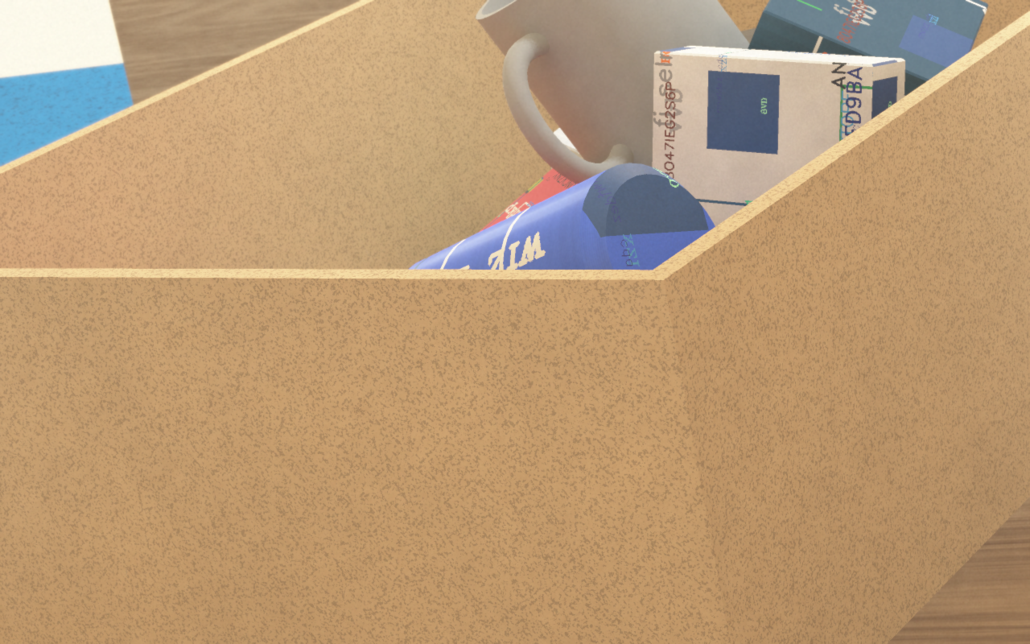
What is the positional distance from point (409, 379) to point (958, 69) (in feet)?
0.82

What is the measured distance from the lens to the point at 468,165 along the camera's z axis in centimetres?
144.7

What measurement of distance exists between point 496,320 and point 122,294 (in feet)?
0.51

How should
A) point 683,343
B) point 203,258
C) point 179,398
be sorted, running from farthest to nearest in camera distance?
point 203,258
point 179,398
point 683,343

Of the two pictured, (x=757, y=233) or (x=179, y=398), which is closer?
(x=757, y=233)

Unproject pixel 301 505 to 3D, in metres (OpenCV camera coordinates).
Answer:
(-0.073, 0.063, 0.967)

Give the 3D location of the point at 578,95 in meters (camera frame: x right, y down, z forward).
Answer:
(0.025, -0.090, 1.125)

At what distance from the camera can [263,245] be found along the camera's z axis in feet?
4.30

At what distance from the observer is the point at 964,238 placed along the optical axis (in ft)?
3.37

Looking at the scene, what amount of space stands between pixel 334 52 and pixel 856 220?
0.46m

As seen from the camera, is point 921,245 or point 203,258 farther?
point 203,258

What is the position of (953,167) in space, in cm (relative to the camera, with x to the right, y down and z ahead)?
(15.9, -5.6, 101.9)

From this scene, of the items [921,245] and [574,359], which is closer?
[574,359]

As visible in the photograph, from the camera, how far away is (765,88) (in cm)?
104.0

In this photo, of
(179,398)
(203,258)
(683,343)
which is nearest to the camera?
(683,343)

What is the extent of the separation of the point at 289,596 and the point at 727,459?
185 millimetres

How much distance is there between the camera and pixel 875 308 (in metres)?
0.97

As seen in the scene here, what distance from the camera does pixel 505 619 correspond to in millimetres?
936

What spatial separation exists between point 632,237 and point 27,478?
0.26 meters

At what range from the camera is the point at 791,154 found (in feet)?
3.41

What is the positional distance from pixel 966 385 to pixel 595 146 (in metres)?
0.20

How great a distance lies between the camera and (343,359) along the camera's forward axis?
93.3 cm

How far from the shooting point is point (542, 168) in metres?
1.50
